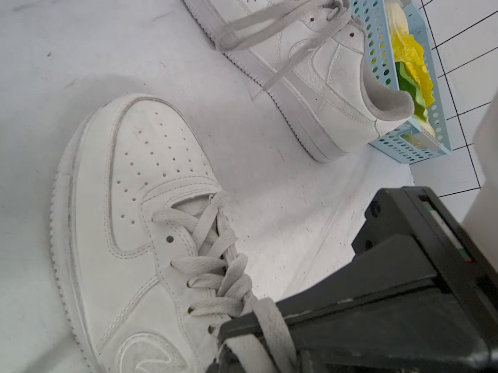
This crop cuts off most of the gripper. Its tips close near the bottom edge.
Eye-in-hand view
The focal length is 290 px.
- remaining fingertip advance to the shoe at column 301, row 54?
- 9.9 inches more.
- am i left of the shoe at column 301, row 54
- Yes
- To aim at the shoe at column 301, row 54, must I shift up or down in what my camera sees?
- Up, in its own frame.
